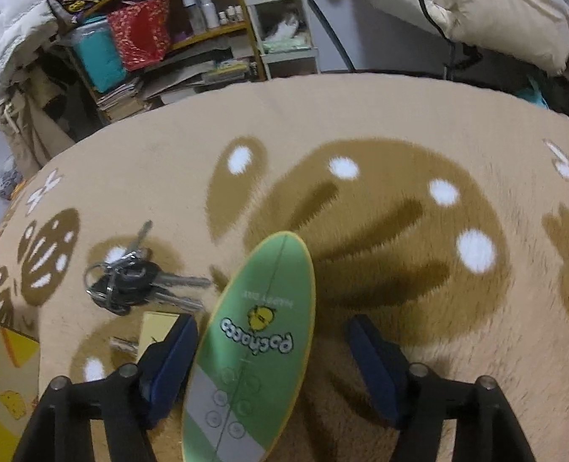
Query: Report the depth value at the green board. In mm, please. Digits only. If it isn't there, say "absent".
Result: 111
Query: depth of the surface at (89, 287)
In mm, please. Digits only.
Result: 140
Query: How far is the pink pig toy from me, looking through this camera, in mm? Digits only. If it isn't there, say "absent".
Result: absent
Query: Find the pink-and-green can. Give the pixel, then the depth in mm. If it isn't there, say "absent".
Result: absent
